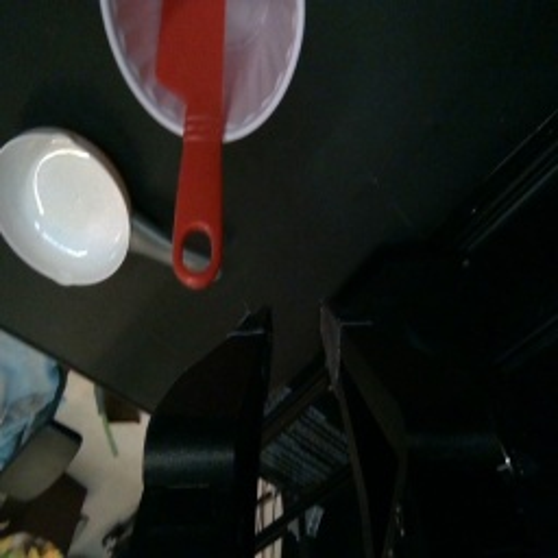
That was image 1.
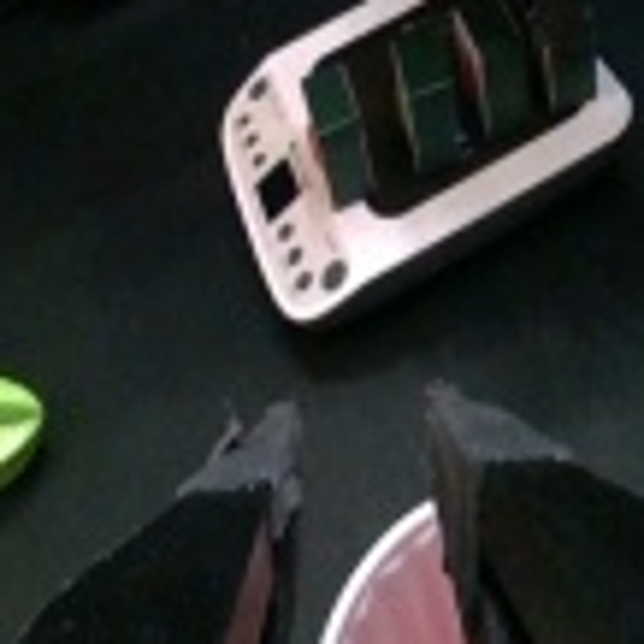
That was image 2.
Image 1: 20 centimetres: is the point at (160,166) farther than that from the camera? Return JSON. {"result": true}
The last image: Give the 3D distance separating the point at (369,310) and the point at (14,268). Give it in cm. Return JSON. {"result_cm": 24.2}
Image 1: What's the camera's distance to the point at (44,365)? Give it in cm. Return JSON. {"result_cm": 45.6}
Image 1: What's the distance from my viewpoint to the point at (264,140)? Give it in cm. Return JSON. {"result_cm": 30.8}
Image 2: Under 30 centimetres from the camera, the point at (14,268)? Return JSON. {"result": false}
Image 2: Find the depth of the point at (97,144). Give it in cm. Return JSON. {"result_cm": 61.6}
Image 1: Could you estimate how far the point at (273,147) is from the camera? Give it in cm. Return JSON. {"result_cm": 31.1}
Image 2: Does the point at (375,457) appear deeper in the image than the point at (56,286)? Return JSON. {"result": false}
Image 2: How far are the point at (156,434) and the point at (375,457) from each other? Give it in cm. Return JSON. {"result_cm": 11.5}
